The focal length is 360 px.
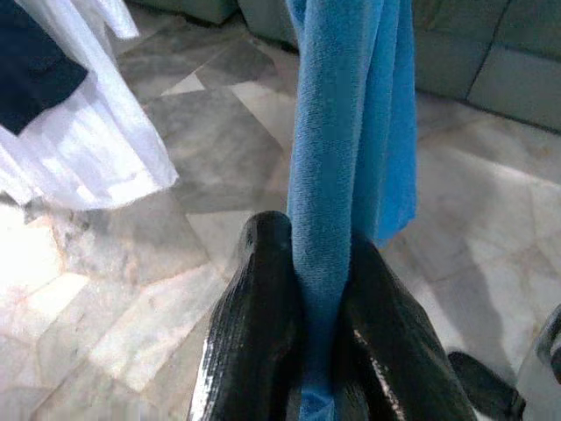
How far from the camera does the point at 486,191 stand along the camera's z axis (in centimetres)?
82.0

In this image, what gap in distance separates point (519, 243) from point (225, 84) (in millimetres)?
877

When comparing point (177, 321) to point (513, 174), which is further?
point (513, 174)

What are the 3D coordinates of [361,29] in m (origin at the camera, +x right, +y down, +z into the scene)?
(0.014, -0.033, 0.064)

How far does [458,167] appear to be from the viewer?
0.857 meters

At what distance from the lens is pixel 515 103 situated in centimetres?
82.4

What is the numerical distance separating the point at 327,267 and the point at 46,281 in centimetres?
95.0

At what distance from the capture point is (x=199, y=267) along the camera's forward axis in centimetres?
78.5

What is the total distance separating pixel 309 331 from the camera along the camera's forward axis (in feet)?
0.215

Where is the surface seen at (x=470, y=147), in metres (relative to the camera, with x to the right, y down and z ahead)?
(0.469, -0.161, 0.881)

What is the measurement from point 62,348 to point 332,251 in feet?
2.838

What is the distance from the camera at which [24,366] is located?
72.4 centimetres

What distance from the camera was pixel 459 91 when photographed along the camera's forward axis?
0.879 m

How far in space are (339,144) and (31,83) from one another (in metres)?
0.683

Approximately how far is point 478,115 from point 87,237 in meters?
1.047

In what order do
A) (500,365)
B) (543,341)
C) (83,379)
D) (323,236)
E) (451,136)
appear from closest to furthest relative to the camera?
(323,236), (543,341), (500,365), (83,379), (451,136)

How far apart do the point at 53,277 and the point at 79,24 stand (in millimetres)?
561

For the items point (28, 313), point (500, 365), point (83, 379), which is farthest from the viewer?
point (28, 313)

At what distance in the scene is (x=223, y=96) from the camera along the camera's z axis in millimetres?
1039

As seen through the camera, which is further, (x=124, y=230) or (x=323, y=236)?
(x=124, y=230)

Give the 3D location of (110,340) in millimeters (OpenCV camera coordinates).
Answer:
(-360, 269, 729)

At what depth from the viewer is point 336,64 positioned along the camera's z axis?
6.5 cm

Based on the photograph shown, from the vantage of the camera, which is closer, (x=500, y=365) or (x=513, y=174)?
(x=500, y=365)
